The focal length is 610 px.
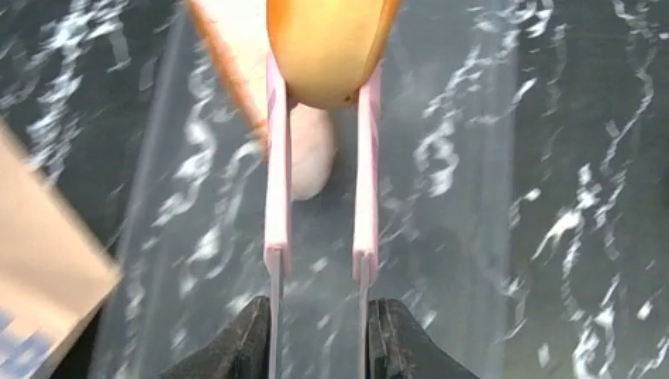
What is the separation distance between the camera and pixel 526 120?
0.383 meters

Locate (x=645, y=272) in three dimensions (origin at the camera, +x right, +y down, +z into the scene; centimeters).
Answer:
(17.3, 4.6, 32.9)

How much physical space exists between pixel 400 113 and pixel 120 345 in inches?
9.42

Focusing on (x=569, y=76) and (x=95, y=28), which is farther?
(x=95, y=28)

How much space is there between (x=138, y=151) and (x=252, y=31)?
14.0cm

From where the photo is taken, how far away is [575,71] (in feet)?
1.270

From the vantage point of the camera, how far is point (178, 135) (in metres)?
0.449

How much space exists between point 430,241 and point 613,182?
113 millimetres

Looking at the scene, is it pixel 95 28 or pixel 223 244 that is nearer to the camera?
pixel 223 244

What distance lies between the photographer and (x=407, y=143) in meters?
0.399

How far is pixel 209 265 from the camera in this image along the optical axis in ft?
1.322

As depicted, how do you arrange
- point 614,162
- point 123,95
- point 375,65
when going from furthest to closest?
point 123,95 > point 614,162 > point 375,65

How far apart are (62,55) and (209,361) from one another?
1.567ft

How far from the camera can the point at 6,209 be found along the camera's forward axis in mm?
376

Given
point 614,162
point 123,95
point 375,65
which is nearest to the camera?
point 375,65

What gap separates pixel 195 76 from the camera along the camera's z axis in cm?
46.5

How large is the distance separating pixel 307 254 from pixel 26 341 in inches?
6.67

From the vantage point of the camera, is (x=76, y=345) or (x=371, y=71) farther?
(x=76, y=345)

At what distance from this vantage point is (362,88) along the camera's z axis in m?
0.178

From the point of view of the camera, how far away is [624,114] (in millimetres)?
368

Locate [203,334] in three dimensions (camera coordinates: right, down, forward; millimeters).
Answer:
(-83, 92, 385)

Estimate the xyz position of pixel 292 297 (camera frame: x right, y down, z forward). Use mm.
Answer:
(-26, 68, 379)

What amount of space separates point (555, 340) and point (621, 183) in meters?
0.101
